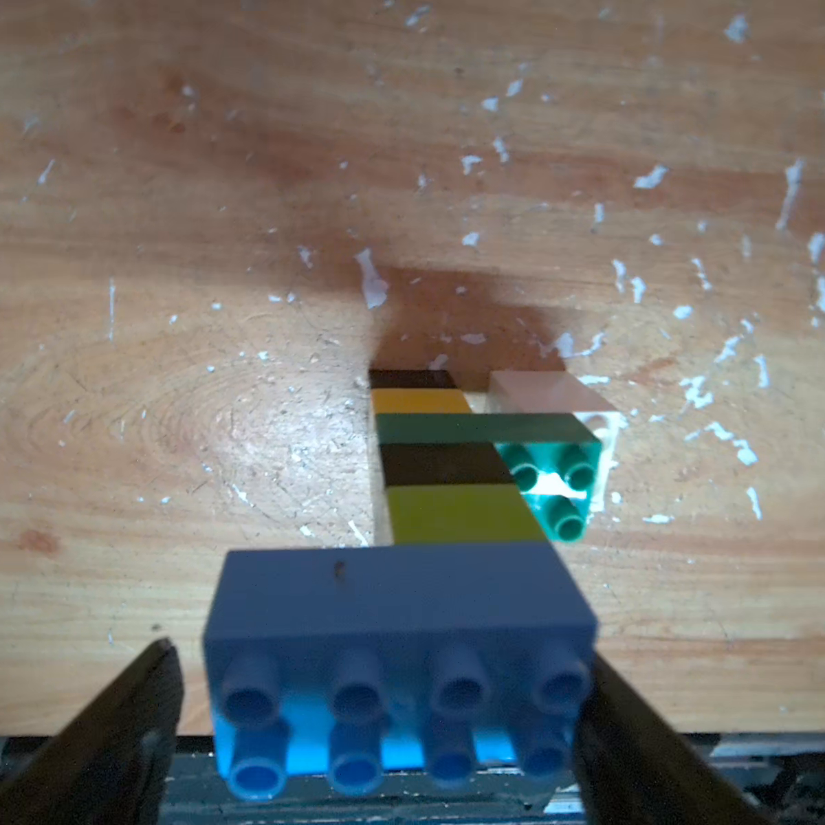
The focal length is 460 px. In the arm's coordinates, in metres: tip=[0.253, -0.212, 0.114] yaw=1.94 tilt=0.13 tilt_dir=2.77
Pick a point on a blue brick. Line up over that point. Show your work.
Blue brick: at (381, 657)
Where the gripper would land: (364, 661)
Error right in the image: about 0.001 m
Error up in the image: about 0.021 m
Image right, in the arm's axes = (cos(yaw), sin(yaw)) = (cos(1.94), sin(1.94)) = (-0.361, 0.933)
Image up, in the arm's axes = (-sin(yaw), cos(yaw)) = (-0.933, -0.361)
Move = error right * image right + error up * image up = 0.001 * (-0.361, 0.933) + 0.021 * (-0.933, -0.361) = (-0.020, -0.007) m
Goal = tip + move = (0.253, -0.212) + (-0.020, -0.007) = (0.233, -0.219) m
Distance to move = sqrt((-0.020)^2 + (-0.007)^2) = 0.021 m
Lined up before the move (within 0.02 m)? 0.021 >= 0.02, so no
